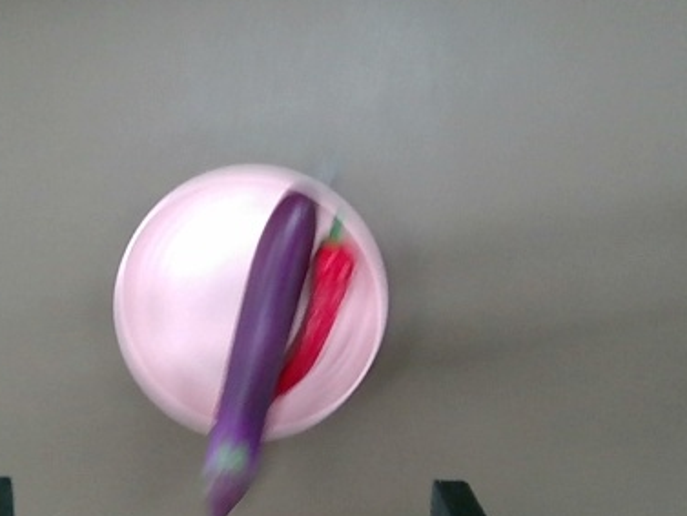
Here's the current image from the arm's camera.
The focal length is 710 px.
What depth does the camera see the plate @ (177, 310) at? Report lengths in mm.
About 526 millimeters

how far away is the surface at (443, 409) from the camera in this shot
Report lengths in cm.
About 55 centimeters

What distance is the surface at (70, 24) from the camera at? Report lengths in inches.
About 20 inches

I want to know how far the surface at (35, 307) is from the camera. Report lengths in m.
About 0.53 meters

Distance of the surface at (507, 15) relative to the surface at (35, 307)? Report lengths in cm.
About 41 centimeters

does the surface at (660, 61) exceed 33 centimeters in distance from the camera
Yes

